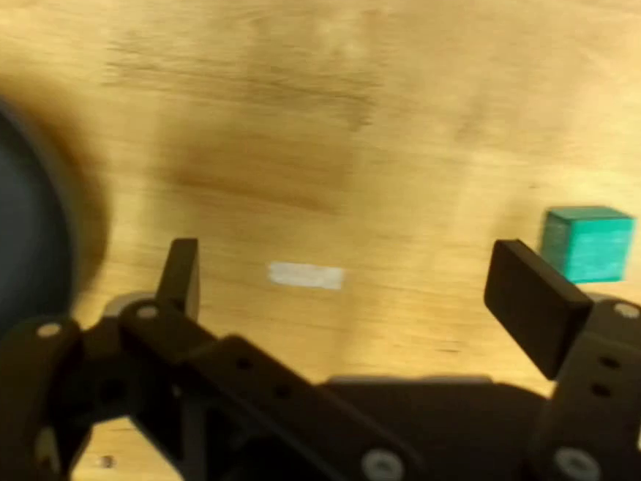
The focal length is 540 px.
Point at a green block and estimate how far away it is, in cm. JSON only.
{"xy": [587, 230], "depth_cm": 27.3}
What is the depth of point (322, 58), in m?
0.265
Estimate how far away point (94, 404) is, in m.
0.111
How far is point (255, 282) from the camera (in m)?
0.296
